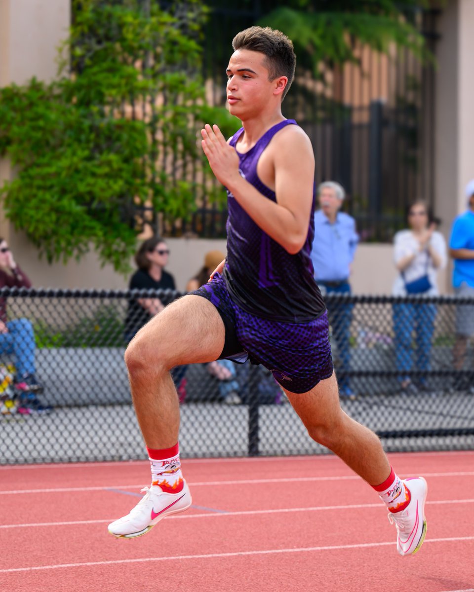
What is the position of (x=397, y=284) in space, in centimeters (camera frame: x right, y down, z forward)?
(179, -12, 2291)

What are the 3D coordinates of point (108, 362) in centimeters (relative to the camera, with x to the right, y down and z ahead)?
(-100, 51, 1591)

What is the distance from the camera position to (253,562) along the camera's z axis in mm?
8828

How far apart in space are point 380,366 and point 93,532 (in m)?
7.05

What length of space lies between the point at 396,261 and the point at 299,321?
1476 cm

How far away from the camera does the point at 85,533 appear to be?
32.9ft

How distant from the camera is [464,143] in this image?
31422mm

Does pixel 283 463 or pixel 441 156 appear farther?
pixel 441 156

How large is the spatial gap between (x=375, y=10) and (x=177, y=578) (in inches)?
857

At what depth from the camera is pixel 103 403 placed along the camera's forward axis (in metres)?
15.7

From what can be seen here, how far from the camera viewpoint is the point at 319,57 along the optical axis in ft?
90.5

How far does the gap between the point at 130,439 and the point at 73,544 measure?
6.99 m

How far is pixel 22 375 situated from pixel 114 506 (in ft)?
11.6

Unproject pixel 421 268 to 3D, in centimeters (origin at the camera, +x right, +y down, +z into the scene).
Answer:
(205, -30, 2277)

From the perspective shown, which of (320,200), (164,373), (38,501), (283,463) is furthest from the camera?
(320,200)

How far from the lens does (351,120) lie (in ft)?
97.8

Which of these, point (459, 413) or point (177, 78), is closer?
point (459, 413)

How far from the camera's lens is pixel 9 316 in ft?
47.0

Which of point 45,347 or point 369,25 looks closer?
point 45,347

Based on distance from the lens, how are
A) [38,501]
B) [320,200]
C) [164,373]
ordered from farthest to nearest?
[320,200] → [38,501] → [164,373]

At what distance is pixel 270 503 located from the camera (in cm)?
1175

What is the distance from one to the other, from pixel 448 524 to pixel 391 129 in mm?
20711

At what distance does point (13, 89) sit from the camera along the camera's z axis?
22.1 m
